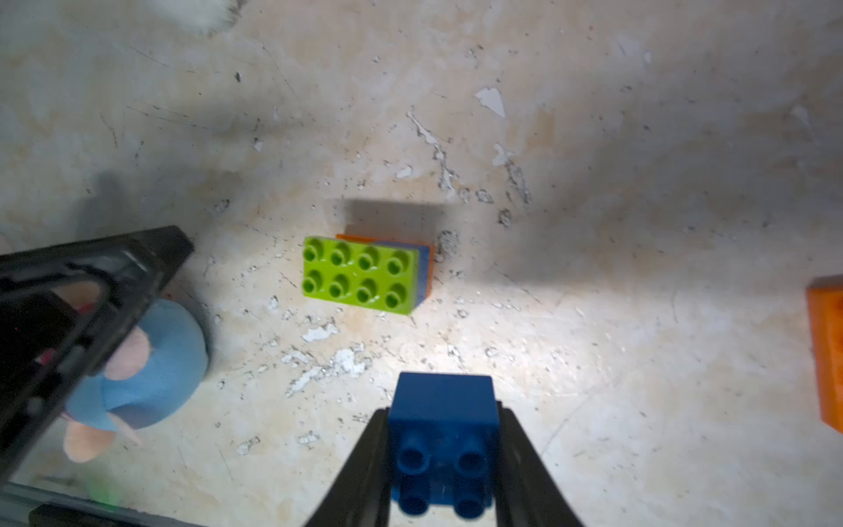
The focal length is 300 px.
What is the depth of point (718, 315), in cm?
15.0
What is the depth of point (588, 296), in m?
0.164
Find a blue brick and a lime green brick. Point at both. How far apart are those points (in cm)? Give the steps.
Blue brick: pixel (443, 412), depth ~ 8.2 cm
Lime green brick: pixel (364, 275), depth ~ 15.3 cm
Offset across the image ~ 4.9 cm
Depth offset = 15.3 - 8.2 = 7.1 cm
Straight-line distance = sqrt(offset across the image**2 + depth offset**2) = sqrt(4.9**2 + 7.1**2) = 8.6 cm
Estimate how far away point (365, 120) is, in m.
0.184
